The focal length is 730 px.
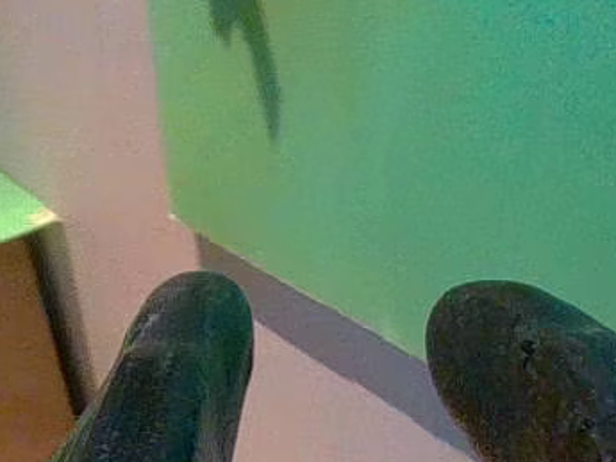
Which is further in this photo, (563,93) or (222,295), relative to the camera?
(563,93)

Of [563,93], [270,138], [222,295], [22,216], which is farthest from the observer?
[22,216]

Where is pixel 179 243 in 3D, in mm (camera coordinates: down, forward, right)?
(10, 565, -101)

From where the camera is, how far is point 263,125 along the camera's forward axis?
403mm

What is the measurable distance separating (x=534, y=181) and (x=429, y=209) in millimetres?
57

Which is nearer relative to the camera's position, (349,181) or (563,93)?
(563,93)

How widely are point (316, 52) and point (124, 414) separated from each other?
0.300 metres

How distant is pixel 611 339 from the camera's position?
76mm

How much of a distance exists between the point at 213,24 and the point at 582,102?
226mm

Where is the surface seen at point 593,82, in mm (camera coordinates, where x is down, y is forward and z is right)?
(-49, 246, 96)

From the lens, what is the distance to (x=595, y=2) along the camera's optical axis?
238 mm

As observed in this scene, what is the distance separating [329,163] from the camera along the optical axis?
1.204 ft

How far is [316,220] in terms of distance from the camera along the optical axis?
0.392 m

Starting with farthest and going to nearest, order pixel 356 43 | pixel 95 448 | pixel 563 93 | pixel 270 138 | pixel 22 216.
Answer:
pixel 22 216 > pixel 270 138 > pixel 356 43 > pixel 563 93 > pixel 95 448

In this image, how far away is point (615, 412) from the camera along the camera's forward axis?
2.59 inches

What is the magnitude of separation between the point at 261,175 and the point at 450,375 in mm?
331

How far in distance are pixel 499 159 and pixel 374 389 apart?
0.609 ft

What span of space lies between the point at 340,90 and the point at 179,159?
18.4 centimetres

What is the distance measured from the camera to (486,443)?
90 millimetres

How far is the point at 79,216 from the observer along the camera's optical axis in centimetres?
76.6

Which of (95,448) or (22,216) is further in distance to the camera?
(22,216)

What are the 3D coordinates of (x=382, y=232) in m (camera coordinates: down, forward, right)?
(0.001, 0.352, 0.036)

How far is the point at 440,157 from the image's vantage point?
308mm
